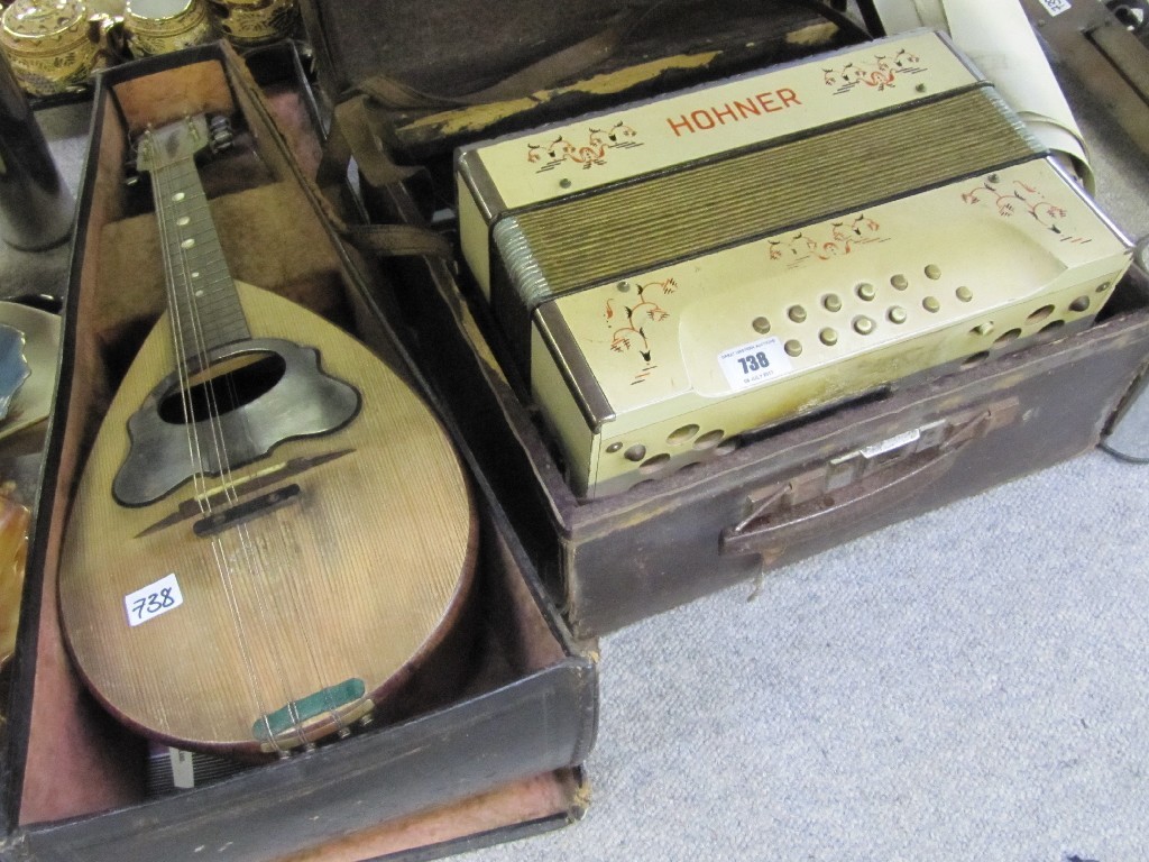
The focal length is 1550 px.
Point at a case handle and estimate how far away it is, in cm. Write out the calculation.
Position in the image: (857, 484)
Edges: (722, 546), (1016, 409)
Apparent size = √((1016 - 722)² + (546 - 409)²) = 324 px
Physical size ≈ 15.2 cm
Distance from the camera = focal length · physical size / apparent size = 1550 · 15.2 / 324 = 72.7 cm
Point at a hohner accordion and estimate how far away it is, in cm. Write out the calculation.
Position in the image: (773, 251)
Edges: (493, 302), (1082, 192)
Apparent size = √((1082 - 493)² + (302 - 192)²) = 599 px
Physical size ≈ 26.7 cm
Distance from the camera = focal length · physical size / apparent size = 1550 · 26.7 / 599 = 69.1 cm
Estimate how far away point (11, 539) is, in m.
0.757
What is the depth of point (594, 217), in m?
0.700
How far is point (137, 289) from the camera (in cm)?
77.8
